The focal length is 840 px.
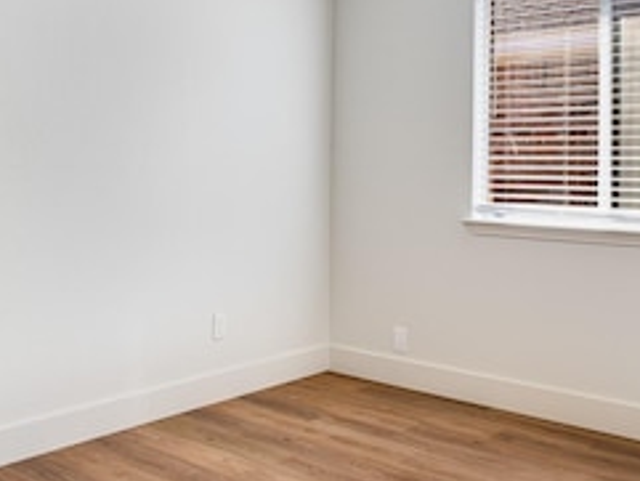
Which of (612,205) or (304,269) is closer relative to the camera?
(612,205)

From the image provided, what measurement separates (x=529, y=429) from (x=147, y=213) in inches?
75.8

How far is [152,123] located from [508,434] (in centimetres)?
205

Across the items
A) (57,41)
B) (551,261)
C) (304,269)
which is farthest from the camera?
(304,269)

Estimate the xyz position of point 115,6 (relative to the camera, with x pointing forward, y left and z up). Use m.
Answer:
(3.47, 0.87, 0.99)

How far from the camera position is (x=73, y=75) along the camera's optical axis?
3.34 metres

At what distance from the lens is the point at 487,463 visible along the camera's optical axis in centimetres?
336

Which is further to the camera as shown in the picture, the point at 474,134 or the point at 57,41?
the point at 474,134

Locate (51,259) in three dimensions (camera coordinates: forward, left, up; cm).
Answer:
(333, 107, -7)

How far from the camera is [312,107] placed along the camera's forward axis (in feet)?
14.8

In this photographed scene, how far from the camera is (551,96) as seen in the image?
3.90 meters

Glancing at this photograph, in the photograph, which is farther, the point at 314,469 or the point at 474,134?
the point at 474,134

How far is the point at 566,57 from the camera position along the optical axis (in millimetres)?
3829

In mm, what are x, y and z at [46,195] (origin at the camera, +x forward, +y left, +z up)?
(3294, 1088, 183)

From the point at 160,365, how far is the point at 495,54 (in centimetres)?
217

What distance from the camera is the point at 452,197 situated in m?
4.19

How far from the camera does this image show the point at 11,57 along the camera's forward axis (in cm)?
312

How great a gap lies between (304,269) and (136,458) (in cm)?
155

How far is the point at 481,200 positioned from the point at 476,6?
0.95 m

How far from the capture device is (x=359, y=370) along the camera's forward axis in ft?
15.1

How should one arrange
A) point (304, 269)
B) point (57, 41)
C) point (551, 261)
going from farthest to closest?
point (304, 269) > point (551, 261) > point (57, 41)

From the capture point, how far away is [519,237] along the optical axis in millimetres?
3962

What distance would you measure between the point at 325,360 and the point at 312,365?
0.12 metres
